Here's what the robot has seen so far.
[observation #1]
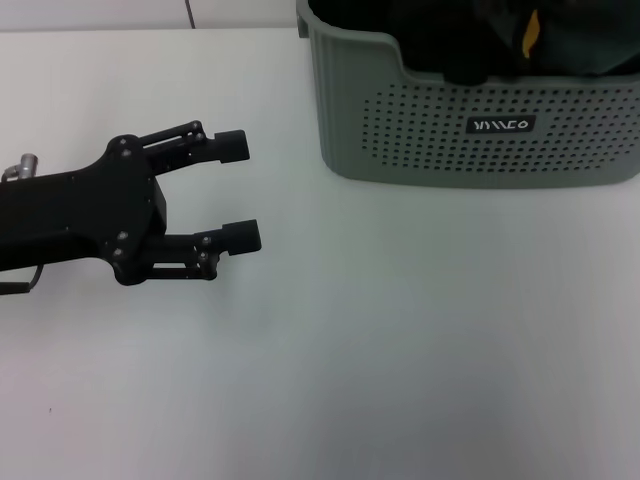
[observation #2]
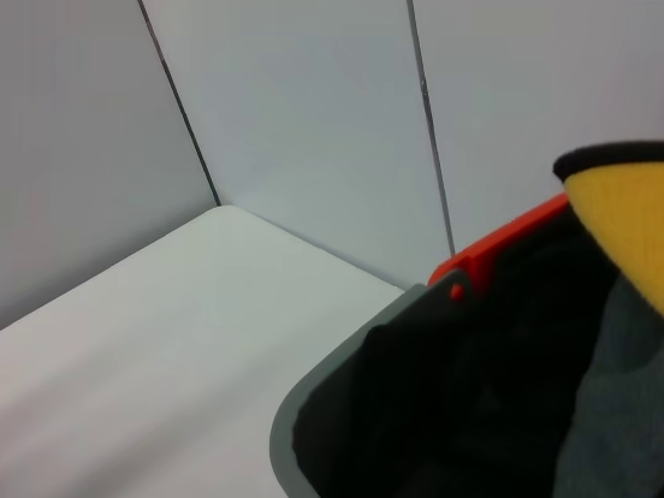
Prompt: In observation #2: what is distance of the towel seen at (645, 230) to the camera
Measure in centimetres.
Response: 23.5cm.

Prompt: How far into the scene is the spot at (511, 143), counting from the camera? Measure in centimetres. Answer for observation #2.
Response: 45.2cm.

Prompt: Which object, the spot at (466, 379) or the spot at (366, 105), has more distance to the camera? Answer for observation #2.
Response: The spot at (366, 105).

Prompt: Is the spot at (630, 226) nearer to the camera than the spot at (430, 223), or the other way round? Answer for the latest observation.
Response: The spot at (630, 226).

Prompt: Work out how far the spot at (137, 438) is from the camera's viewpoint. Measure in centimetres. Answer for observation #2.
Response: 58.3cm.

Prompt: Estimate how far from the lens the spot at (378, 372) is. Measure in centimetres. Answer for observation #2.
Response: 30.9cm.

